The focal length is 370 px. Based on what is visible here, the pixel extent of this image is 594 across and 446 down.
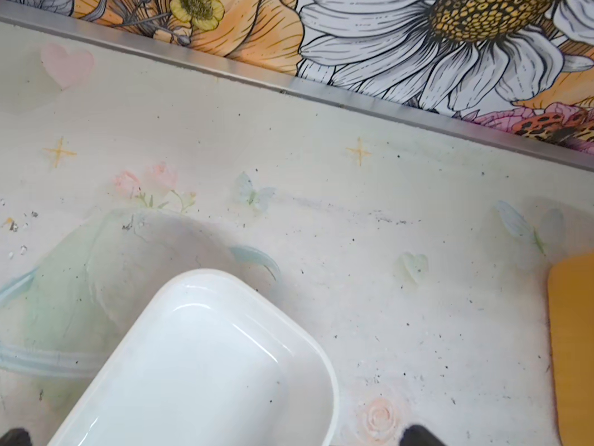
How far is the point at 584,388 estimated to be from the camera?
1.445 ft

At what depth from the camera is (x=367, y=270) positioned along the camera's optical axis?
1.392 ft

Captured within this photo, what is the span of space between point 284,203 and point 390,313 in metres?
0.154

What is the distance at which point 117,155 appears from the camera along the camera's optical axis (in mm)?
347

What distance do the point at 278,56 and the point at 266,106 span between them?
0.222ft

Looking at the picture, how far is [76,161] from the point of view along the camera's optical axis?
32.8 cm

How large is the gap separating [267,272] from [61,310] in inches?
7.56

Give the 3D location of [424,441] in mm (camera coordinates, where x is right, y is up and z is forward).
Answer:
(28, -47, 93)

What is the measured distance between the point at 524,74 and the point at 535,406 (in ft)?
1.148

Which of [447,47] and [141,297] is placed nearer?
[141,297]

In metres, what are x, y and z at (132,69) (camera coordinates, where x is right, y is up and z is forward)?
(-0.178, 0.155, 0.383)

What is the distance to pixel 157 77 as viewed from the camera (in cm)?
39.2

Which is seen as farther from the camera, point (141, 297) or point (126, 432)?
point (141, 297)

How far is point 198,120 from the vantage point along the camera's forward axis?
0.397 meters

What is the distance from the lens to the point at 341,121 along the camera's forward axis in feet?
1.563

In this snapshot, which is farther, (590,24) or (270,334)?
(590,24)

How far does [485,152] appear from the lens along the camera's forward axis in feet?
1.828

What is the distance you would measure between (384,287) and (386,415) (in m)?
0.117

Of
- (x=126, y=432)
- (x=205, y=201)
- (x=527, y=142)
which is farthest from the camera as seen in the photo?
(x=527, y=142)

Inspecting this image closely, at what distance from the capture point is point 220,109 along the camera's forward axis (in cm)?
41.2

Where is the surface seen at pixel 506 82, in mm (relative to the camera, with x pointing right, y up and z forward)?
(243, 157, 524)

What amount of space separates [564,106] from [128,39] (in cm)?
55.5

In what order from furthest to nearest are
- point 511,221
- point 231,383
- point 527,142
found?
point 527,142, point 511,221, point 231,383
